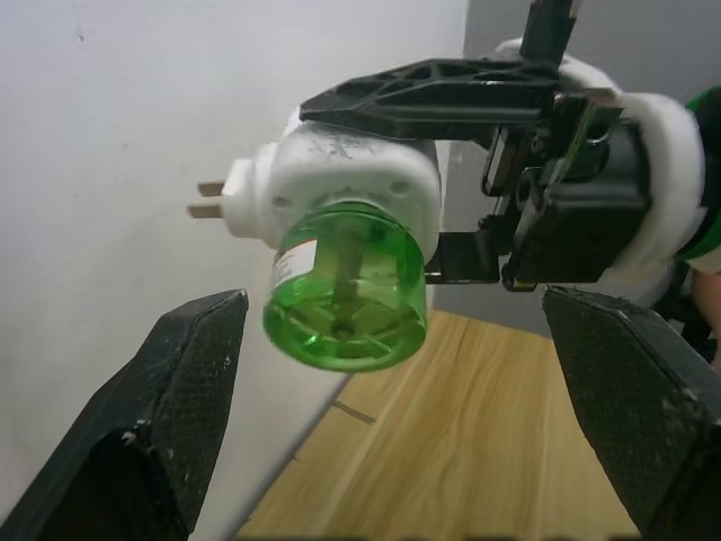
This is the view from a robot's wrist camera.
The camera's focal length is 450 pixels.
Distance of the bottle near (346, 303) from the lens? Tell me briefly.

Depth: 3.9 in.

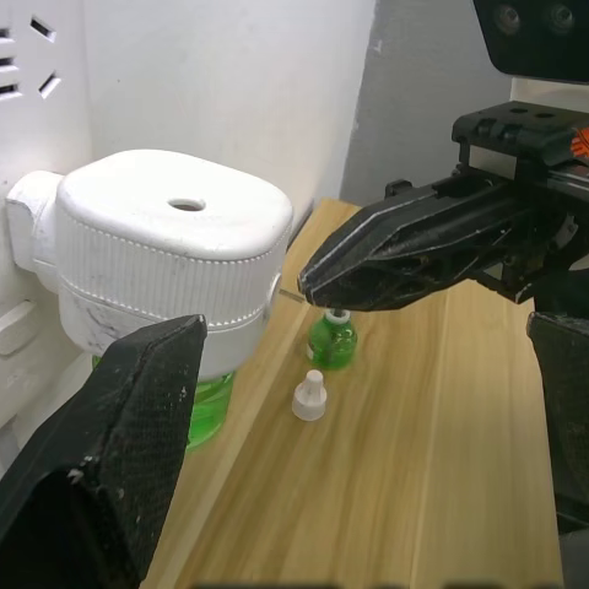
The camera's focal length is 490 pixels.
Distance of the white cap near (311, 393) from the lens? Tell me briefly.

Depth: 13.8 in.

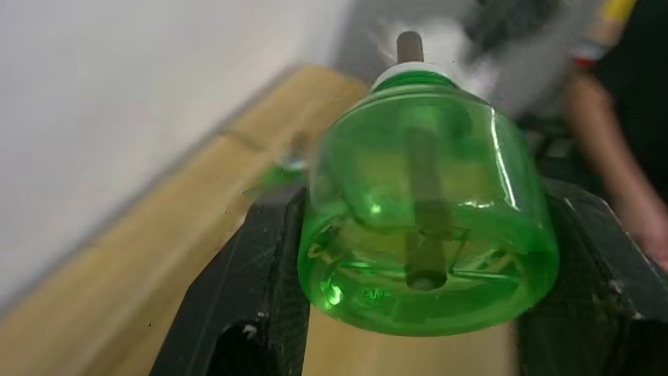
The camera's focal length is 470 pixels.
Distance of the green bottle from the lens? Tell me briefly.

Depth: 2.8 in.

